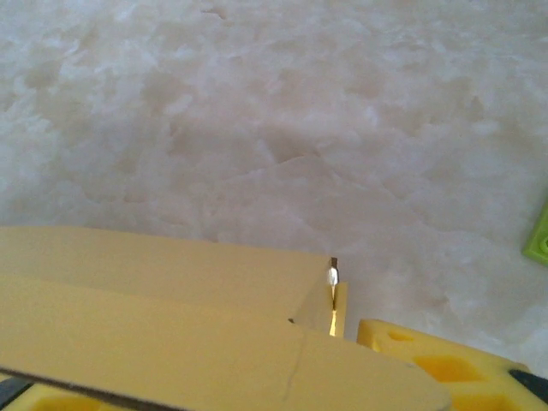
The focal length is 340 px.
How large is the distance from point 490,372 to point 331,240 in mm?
165

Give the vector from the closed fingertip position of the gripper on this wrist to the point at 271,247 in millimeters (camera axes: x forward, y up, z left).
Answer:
(139, 9, 3)

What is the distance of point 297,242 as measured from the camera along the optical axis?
231 mm

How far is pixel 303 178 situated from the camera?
9.70 inches

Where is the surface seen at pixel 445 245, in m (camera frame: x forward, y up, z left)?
(0.216, -0.023, -0.111)

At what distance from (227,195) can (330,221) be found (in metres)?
0.078

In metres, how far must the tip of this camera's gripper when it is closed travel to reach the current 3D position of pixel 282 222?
0.147

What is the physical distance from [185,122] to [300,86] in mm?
100

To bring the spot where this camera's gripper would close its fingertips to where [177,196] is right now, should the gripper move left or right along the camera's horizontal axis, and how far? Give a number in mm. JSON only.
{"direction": "left", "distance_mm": 74}

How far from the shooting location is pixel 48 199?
0.903 ft

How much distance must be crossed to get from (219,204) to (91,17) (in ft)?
0.855

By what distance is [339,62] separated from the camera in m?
0.276

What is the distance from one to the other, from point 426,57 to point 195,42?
0.201 metres

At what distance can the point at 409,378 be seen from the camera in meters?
0.061

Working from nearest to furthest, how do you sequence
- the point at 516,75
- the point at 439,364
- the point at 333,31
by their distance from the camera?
the point at 439,364
the point at 516,75
the point at 333,31

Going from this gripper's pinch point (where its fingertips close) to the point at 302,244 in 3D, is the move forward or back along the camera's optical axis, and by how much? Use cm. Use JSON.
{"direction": "forward", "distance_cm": 13.7}

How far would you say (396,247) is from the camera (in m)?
0.220

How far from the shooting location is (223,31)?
0.308 metres

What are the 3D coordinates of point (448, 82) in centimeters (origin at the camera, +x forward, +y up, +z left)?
(25.5, 9.7, -13.3)

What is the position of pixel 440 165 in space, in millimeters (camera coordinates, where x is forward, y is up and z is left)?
(234, 30, -116)

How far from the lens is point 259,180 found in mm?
252

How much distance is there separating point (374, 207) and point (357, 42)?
0.482 feet

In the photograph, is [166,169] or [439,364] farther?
[166,169]

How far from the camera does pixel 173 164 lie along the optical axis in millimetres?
267

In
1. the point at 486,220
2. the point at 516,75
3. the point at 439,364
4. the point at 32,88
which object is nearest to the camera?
the point at 439,364

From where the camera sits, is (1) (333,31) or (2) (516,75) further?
(1) (333,31)
